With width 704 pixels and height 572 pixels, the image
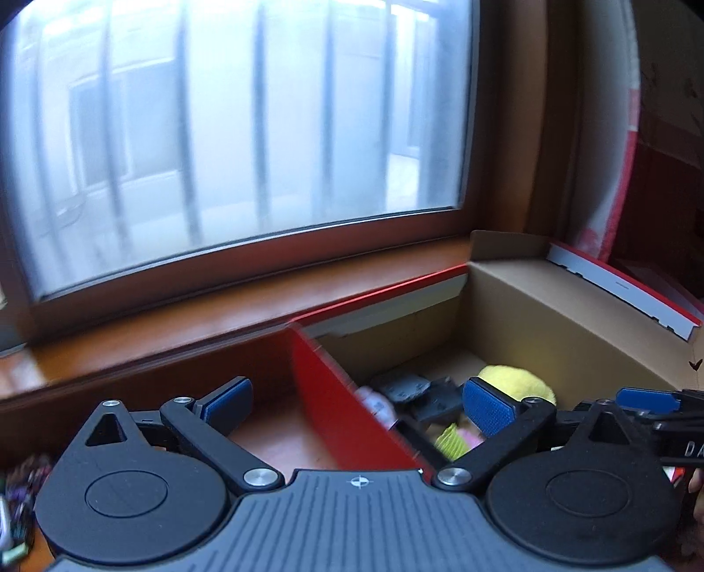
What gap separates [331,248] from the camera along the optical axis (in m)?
0.42

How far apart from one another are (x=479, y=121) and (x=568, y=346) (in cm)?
37.3

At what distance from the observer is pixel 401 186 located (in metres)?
0.47

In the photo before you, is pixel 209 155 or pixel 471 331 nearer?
pixel 209 155

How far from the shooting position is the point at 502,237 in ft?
1.31

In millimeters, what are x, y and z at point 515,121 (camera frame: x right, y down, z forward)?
(261, -300, 453)

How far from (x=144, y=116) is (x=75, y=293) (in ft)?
0.71

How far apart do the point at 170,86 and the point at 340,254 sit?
0.31 meters

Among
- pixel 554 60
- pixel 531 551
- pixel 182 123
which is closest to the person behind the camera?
pixel 531 551

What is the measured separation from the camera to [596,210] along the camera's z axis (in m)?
0.47

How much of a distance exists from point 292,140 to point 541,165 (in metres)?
0.38

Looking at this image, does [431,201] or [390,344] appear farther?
[431,201]

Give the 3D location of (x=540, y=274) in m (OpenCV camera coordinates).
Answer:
(0.242, -0.035, 0.396)

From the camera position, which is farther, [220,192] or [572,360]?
[220,192]

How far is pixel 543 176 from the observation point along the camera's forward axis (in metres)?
0.45

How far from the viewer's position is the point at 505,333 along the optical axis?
1.301 feet

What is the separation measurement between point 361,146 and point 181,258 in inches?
10.70

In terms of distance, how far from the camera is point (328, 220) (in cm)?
43.5

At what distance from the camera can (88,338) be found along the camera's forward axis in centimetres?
27.0

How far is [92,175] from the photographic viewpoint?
0.882ft

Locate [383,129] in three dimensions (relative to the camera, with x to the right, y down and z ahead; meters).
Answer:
(0.033, -0.237, 0.415)

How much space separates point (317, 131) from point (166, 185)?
0.651 ft

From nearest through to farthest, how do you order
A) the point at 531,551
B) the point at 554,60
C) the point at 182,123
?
1. the point at 531,551
2. the point at 182,123
3. the point at 554,60
